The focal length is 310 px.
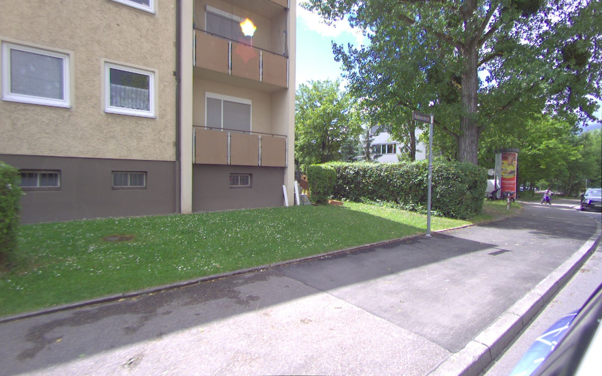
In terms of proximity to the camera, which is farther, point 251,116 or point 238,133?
point 251,116

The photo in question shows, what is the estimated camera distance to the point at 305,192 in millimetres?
13835

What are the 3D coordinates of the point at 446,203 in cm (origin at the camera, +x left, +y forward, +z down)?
(-534, 1114, 64)

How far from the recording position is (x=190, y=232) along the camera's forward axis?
628cm

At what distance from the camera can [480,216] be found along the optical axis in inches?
426

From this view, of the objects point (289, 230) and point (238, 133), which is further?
point (238, 133)

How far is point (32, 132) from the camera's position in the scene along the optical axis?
7.07m

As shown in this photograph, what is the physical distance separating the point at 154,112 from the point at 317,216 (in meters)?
5.35

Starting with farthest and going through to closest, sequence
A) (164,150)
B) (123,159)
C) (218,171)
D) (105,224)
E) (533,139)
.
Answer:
(533,139), (218,171), (164,150), (123,159), (105,224)

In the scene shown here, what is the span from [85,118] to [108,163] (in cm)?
117

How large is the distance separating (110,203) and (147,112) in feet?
8.37

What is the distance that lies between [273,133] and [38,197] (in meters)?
6.66

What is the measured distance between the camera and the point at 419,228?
26.9 ft

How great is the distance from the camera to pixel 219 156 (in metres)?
9.62

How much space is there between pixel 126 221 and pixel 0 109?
3.52 m

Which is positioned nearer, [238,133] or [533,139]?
[238,133]

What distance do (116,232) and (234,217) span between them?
8.68ft

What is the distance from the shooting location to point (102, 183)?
7.93 meters

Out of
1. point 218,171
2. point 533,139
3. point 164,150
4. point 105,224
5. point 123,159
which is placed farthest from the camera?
point 533,139

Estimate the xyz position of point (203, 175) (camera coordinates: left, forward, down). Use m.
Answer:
(2.86, 9.51, -0.25)

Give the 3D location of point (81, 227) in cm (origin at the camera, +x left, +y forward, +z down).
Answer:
(430, 622, 82)

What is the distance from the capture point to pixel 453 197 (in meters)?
10.9

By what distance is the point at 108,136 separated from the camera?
7974mm
